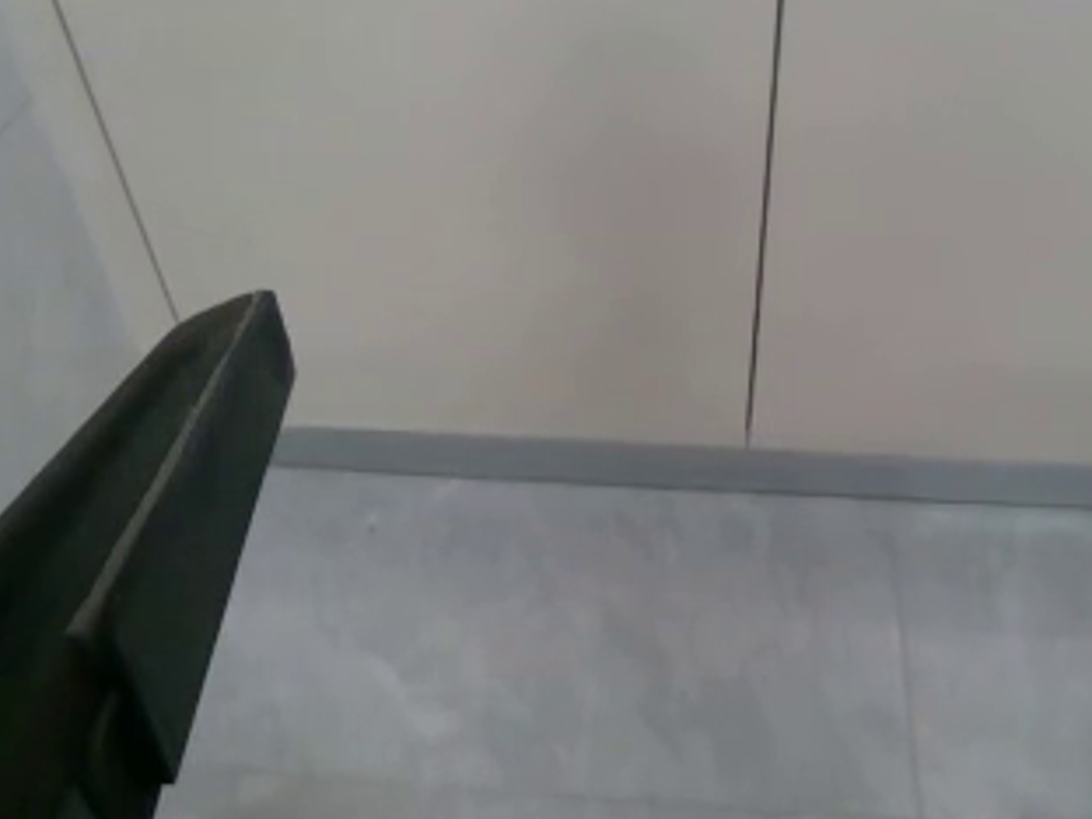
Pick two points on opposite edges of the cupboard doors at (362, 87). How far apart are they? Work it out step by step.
Actual span ≈ 40.4 cm
Edges: (96, 87), (768, 87)
Span in pixels = 768 - 96 = 672 px
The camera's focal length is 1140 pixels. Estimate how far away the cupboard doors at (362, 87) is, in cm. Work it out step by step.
Depth = focal length · actual span / span in pixels = 1140 · 40.4 / 672 = 68.5 cm
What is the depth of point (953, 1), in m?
0.596
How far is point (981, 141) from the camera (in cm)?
65.5
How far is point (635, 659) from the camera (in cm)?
89.6
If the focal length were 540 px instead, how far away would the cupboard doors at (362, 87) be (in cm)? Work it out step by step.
Depth = focal length · actual span / span in pixels = 540 · 40.4 / 672 = 32.5 cm
